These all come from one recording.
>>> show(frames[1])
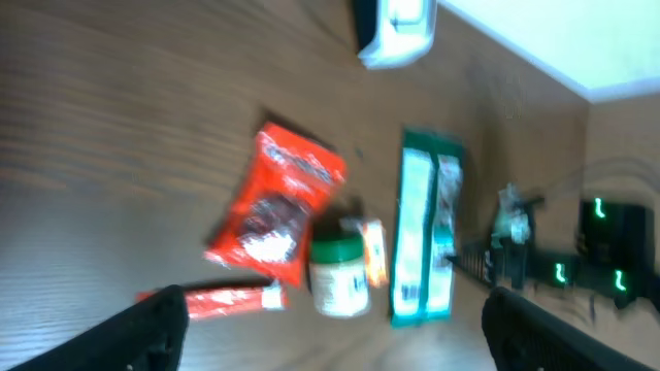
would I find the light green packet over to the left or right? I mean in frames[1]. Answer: right
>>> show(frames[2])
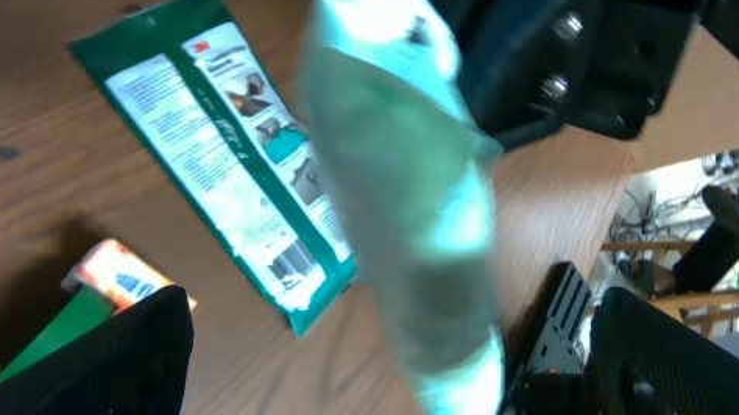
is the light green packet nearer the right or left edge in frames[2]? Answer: left
